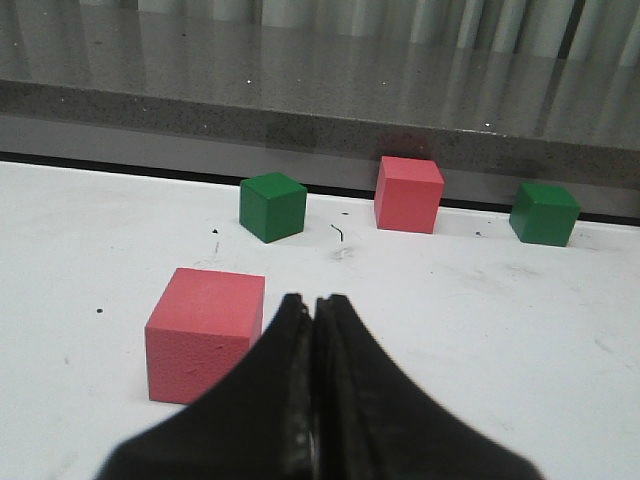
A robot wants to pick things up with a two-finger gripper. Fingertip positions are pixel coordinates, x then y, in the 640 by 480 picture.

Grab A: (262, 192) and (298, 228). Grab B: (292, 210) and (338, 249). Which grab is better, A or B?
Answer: A

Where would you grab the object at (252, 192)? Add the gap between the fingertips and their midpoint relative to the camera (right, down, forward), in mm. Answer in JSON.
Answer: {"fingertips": [[232, 202], [311, 221]], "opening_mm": 86, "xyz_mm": [-49, -6, 491]}

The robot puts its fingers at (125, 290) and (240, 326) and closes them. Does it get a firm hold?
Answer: No

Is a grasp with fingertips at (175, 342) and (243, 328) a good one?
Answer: No

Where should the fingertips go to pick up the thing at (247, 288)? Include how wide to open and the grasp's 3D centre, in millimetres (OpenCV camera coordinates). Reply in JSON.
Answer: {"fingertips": [[138, 347], [274, 324]], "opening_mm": 85, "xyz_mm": [-71, 75, 314]}

